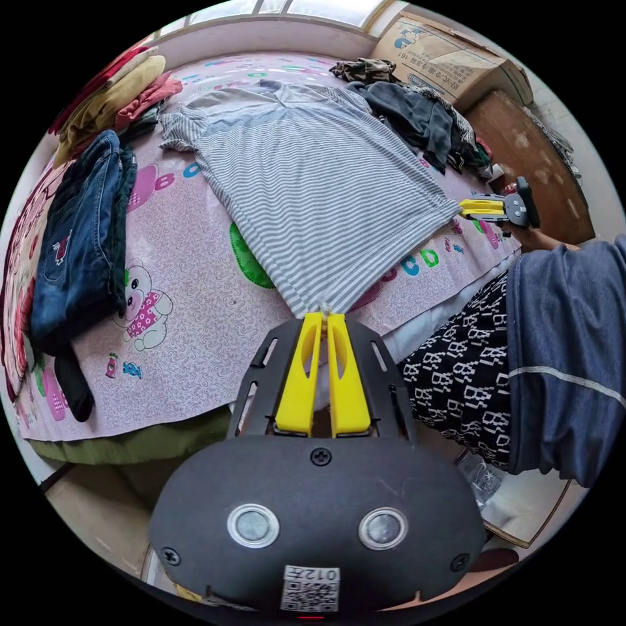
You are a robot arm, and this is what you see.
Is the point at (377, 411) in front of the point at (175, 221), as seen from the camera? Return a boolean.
True
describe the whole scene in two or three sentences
a grey and white striped shirt is spread out on a pale pink surface printed with cartoon pictures and letters, and two black grippers with yellow fingers are at its lower corners. folded clothes, including something in dark denim, are stacked on the left, with more dark clothes and a cardboard box at the upper right. a person in blue clothing and black and white patterned fabric is partly visible on the right.
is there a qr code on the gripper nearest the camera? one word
yes
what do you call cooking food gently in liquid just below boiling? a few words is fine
simmering
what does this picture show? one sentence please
a fisheye view of two grippers with yellow fingers holding the bottom corners of a striped shirt laid on a pink patterned sheet, with piles of clothes around it.
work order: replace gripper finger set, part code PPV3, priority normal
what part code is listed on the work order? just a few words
PPV3
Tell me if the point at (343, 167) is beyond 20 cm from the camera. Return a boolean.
True
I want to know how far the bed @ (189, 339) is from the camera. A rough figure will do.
22 cm
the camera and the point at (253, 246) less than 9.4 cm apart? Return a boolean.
False
